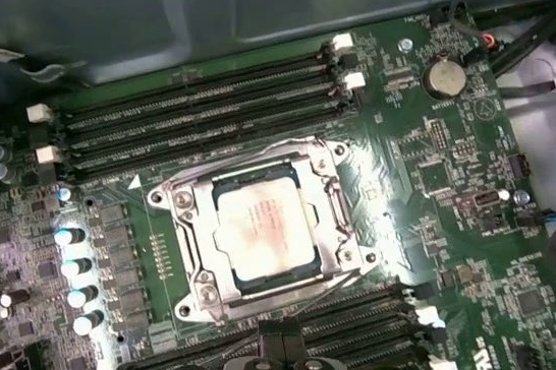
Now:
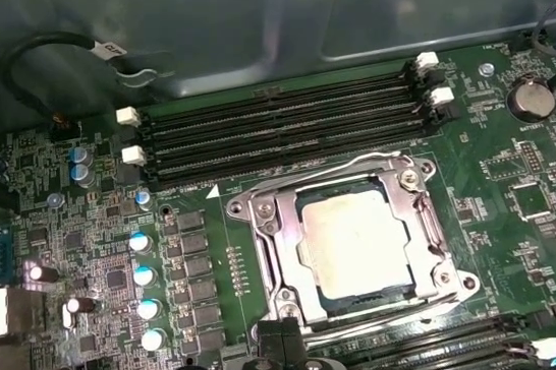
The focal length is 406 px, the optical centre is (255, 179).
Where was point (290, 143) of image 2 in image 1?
[209, 130]
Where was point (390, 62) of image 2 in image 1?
[311, 39]
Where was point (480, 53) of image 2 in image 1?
[400, 27]
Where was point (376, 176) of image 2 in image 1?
[289, 162]
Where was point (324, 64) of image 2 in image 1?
[242, 45]
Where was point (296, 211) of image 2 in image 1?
[213, 201]
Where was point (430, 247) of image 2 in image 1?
[337, 228]
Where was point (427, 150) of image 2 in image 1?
[341, 132]
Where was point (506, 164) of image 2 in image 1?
[415, 143]
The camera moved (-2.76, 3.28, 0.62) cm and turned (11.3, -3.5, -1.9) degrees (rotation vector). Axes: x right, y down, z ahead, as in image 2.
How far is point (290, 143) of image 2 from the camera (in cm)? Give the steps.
Same point in image 1: (209, 130)
Lens distortion: small
Without the rotation = (209, 130) rotated by (-11.3, 3.5, 1.9) degrees = (235, 209)
Parallax in y = 209 - 143 = 66 px
Pixels from centre = 209 - 179 = 30 px
Depth = (focal length * move down - pixels from centre * move ahead) / parallax = (406 * 3.28 - 30 * 0.62) / 66 = (1331.68 - 18.6) / 66 = 1313.08 / 66 = 19.9 cm
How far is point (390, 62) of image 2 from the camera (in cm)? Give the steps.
Same point in image 1: (311, 39)
Lens distortion: small
Without the rotation = (311, 39) rotated by (-11.3, 3.5, 1.9) degrees = (337, 125)
Parallax in y = 125 - 62 = 63 px
Pixels from centre = 125 - 179 = -54 px
Depth = (focal length * move down - pixels from centre * move ahead) / parallax = (406 * 3.28 - (-54) * 0.62) / 63 = (1331.68 - (-33.48)) / 63 = 1365.16 / 63 = 21.7 cm
